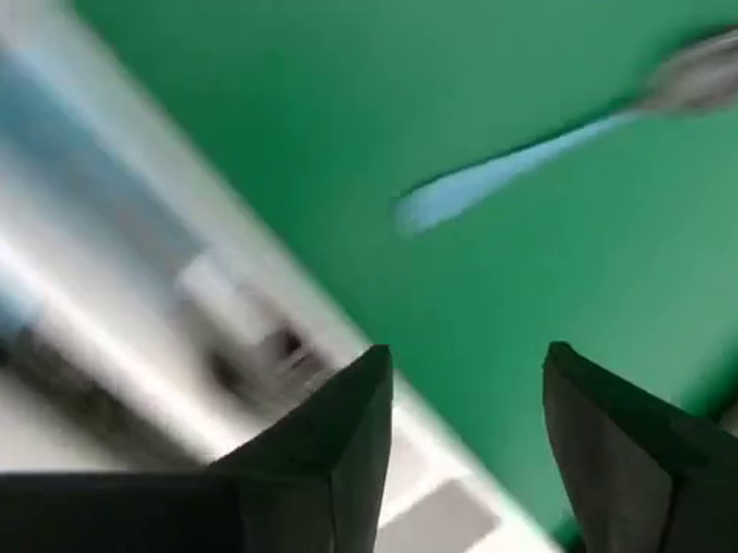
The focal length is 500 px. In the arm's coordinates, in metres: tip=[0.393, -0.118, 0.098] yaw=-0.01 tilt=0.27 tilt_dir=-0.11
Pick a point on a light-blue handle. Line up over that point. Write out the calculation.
Light-blue handle: at (454, 192)
Spot straight below the gripper: (374, 233)
Error right in the image ≈ 0.033 m
Error up in the image ≈ 0.015 m
Image right, in the arm's axes = (cos(yaw), sin(yaw)) = (cos(-0.01), sin(-0.01)) = (1.000, -0.010)
Image up, in the arm's axes = (-sin(yaw), cos(yaw)) = (0.010, 1.000)
Move = error right × image right + error up × image up = 0.033 × (1.000, -0.010) + 0.015 × (0.010, 1.000) = (0.033, 0.015) m
New position = tip + move = (0.393, -0.118) + (0.033, 0.015) = (0.426, -0.103) m
Length of the move = √(0.033² + 0.015²) = 0.036 m
Lined up to begin with (within 0.02 m)? 0.036 ≥ 0.02, so no
